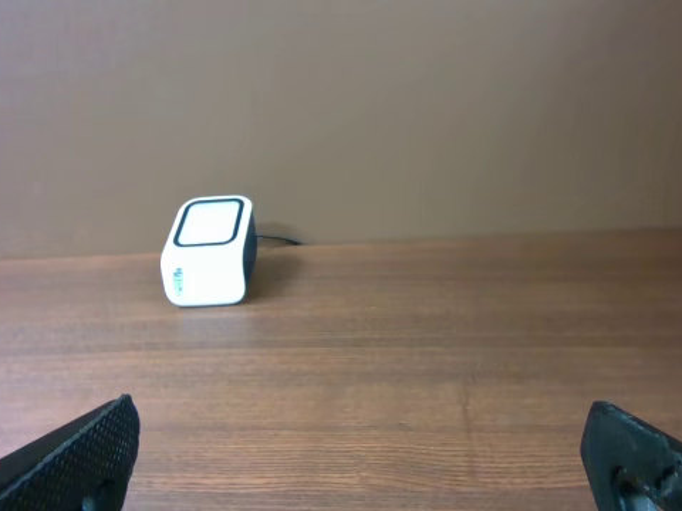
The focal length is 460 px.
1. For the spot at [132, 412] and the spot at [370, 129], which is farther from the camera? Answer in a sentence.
Given the spot at [132, 412] and the spot at [370, 129], the farther one from the lens is the spot at [370, 129].
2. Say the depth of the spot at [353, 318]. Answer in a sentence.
The spot at [353, 318] has a depth from the camera of 18.6 in.
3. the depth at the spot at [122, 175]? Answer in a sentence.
The spot at [122, 175] is at a depth of 24.7 in.
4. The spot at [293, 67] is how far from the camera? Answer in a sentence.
The z-distance from the camera to the spot at [293, 67] is 21.8 in.
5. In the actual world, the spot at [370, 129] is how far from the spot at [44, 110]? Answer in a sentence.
The direct distance between the spot at [370, 129] and the spot at [44, 110] works out to 16.2 in.
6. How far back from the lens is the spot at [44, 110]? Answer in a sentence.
The camera's distance to the spot at [44, 110] comes out to 23.3 in.
